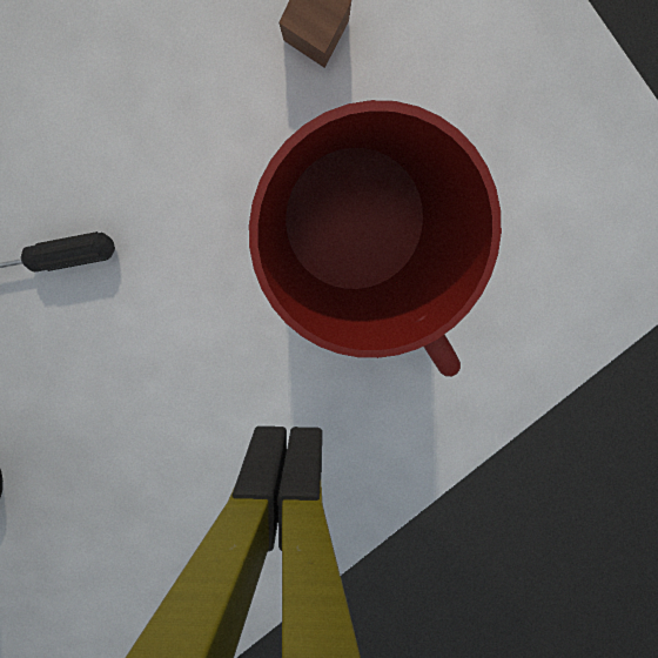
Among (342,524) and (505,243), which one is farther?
(342,524)

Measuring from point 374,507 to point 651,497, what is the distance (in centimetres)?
135.1

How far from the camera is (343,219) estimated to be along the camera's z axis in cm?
24.8

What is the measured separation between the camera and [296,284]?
201 mm

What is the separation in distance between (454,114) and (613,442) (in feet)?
4.18

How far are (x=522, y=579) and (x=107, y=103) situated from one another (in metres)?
1.60

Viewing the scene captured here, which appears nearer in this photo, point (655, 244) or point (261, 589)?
point (655, 244)

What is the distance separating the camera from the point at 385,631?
139.6 cm

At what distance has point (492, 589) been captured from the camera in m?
1.35

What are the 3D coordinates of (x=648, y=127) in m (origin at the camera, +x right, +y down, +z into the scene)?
(0.177, -0.112, 0.239)

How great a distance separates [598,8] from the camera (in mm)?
888

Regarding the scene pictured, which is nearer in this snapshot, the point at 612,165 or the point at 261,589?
the point at 612,165

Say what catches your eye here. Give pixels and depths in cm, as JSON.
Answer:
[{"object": "screwdriver", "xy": [65, 253], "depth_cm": 24.1}, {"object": "mug", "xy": [376, 230], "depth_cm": 25.0}, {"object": "block", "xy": [315, 26], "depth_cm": 20.2}]

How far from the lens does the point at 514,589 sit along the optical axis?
1347mm

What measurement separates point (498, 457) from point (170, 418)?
1126mm

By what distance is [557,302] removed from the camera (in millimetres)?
268

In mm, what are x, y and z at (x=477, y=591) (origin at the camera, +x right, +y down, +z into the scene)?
(467, 825, 1349)

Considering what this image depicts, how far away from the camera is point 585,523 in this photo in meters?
1.27
